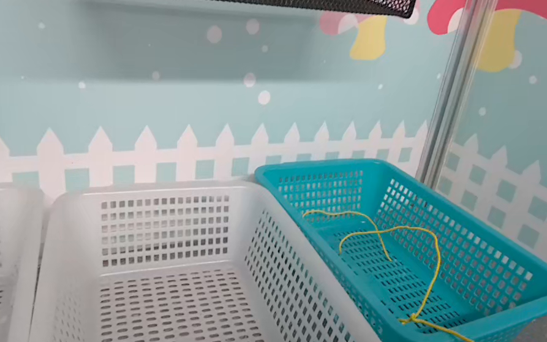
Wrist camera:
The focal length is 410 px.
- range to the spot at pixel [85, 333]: 41.0cm.
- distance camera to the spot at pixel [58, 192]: 53.8cm.
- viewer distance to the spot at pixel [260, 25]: 59.6cm.
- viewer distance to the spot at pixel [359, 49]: 69.7cm.
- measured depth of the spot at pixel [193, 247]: 55.4cm.
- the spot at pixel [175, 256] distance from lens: 54.4cm.
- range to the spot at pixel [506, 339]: 48.5cm.
